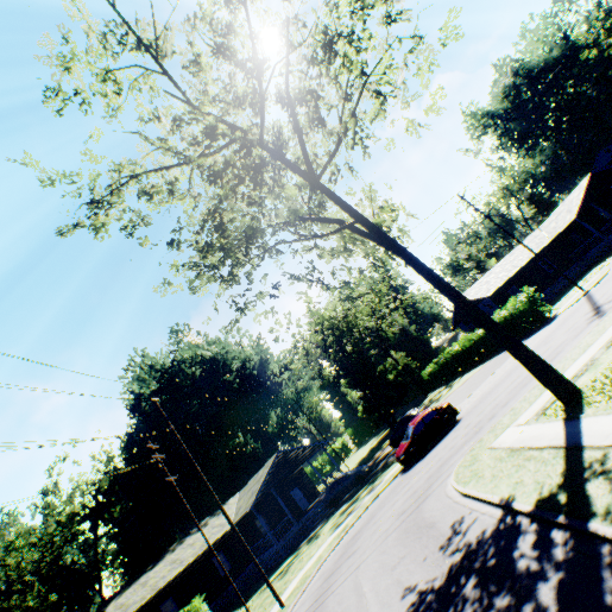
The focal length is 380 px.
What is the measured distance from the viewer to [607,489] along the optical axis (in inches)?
294

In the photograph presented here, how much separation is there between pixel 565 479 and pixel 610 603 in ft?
12.0

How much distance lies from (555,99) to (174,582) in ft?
337

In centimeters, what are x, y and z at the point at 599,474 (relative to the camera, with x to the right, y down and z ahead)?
(573, 328, 806)

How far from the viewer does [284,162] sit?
14164mm

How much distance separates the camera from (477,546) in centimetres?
960

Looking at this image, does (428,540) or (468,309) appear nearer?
(428,540)

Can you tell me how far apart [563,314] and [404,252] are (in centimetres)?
1966

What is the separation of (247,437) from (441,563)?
43488 millimetres

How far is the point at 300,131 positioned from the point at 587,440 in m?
12.3

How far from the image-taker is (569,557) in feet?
22.7

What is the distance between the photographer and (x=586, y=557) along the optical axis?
6626 mm

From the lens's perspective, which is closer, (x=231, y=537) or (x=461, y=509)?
(x=461, y=509)

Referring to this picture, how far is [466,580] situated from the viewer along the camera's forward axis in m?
8.68

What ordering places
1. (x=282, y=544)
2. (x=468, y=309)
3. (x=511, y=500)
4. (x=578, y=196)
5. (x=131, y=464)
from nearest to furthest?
1. (x=511, y=500)
2. (x=468, y=309)
3. (x=282, y=544)
4. (x=578, y=196)
5. (x=131, y=464)

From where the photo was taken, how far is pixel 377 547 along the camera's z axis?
15263 millimetres

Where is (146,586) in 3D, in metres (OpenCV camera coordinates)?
(-12.80, 22.14, 30.56)

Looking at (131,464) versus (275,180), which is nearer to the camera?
(275,180)

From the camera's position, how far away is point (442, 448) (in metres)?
21.2

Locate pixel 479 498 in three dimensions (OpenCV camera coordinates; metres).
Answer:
(4.97, 5.53, 11.68)

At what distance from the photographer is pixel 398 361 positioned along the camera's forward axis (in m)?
65.9

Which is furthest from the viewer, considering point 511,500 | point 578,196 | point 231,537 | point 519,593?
point 578,196

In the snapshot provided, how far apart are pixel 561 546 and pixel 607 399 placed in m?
5.33
